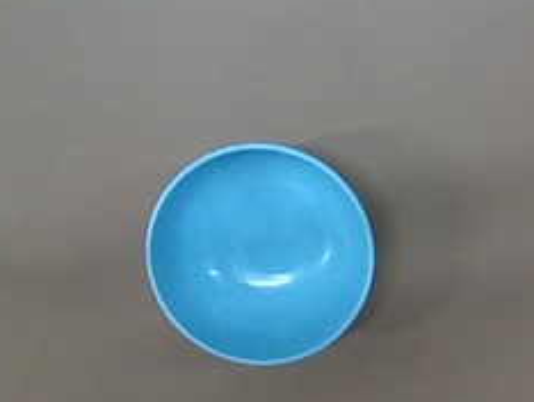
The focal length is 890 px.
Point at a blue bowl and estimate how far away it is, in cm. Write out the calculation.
Position in the image: (263, 252)
Opposite edges: (147, 254), (373, 254)
Size in the image = 373 - 147 = 226 px
Actual size ≈ 13.5 cm
Depth = focal length · actual size / size in the image = 890 · 13.5 / 226 = 53.2 cm
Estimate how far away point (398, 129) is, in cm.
56.4
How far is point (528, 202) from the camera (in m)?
0.572
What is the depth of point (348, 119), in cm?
56.2
